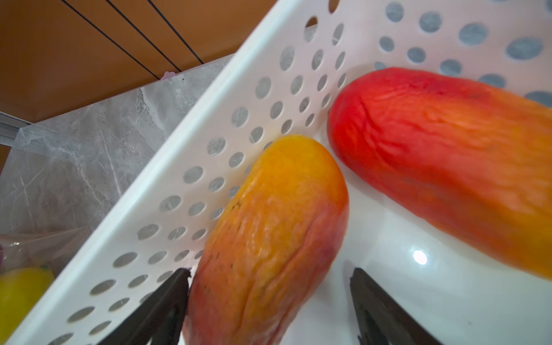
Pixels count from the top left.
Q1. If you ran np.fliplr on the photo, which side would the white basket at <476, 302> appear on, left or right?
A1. left

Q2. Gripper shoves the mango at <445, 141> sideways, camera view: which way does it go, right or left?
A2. right

